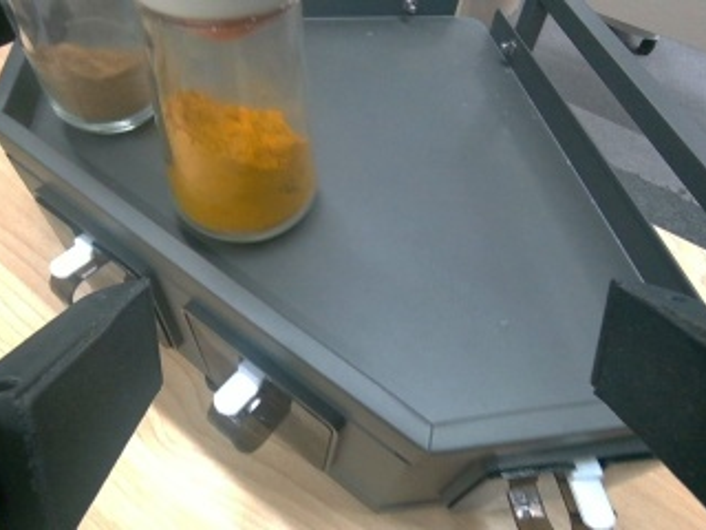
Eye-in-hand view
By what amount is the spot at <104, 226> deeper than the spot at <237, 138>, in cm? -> Looks like 3.9cm.
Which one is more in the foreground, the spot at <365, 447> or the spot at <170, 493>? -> The spot at <365, 447>.
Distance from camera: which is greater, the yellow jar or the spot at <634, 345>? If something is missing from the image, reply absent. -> The yellow jar is further away.
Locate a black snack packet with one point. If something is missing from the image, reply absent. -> absent
